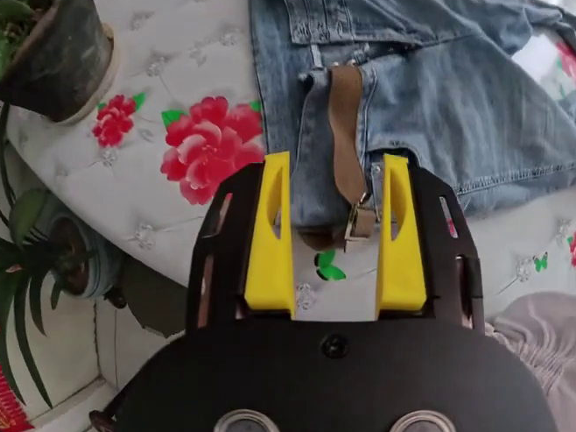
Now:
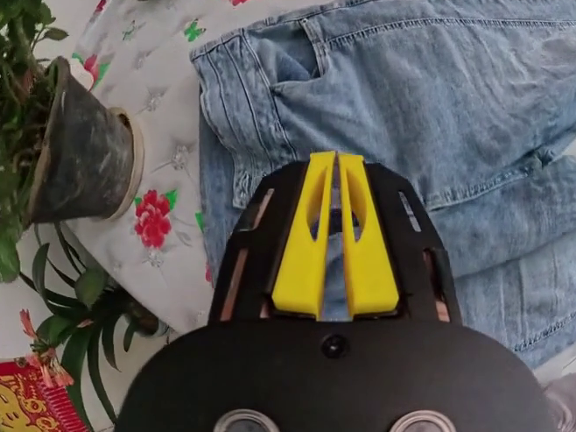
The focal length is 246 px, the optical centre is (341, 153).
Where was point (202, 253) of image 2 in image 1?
[163, 146]
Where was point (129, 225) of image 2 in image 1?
[86, 129]
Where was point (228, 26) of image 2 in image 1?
out of view
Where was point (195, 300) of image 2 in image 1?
[144, 197]
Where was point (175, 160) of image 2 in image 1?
[150, 69]
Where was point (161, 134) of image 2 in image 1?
[140, 48]
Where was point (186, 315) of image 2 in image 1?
[130, 215]
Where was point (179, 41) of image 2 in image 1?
out of view
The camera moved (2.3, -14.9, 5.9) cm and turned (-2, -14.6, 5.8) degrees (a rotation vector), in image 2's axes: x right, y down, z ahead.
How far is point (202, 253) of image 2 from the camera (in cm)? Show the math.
In image 1: (163, 146)
Lens distortion: too large to triangulate
Depth by eye ≈ 32.2 cm
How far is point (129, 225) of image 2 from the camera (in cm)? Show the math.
In image 1: (86, 129)
Lens distortion: too large to triangulate
Depth by eye ≈ 35.3 cm
